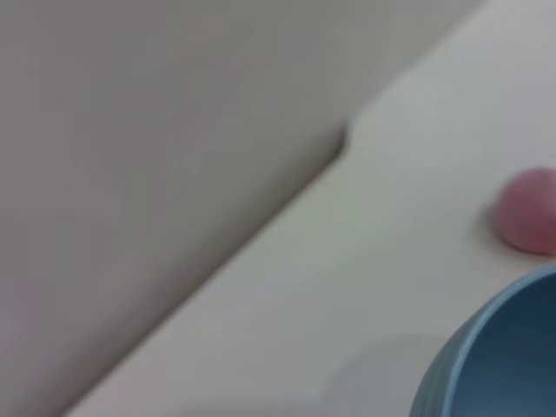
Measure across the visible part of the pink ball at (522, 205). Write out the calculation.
Real size ≈ 5.6 cm
Opposite edges: (522, 172), (522, 251)
Size in pixels = 251 − 172 = 79 px
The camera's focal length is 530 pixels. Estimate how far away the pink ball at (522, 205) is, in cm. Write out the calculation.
Depth = focal length × real size / size in pixels = 530 × 5.6 / 79 = 37.6 cm
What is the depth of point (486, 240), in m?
0.393
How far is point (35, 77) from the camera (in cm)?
26.3
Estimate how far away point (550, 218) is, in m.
0.359
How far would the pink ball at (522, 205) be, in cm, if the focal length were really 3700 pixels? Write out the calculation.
Depth = focal length × real size / size in pixels = 3700 × 5.6 / 79 = 262.3 cm
